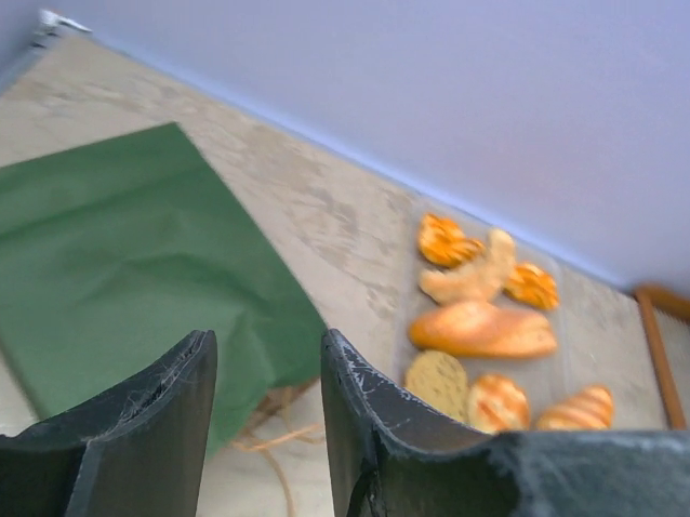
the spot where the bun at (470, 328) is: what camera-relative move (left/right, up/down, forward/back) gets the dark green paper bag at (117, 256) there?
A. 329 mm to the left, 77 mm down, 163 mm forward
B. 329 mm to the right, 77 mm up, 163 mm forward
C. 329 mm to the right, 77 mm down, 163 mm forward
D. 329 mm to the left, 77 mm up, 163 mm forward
C. 329 mm to the right, 77 mm down, 163 mm forward
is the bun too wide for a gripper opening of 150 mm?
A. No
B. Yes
A. No
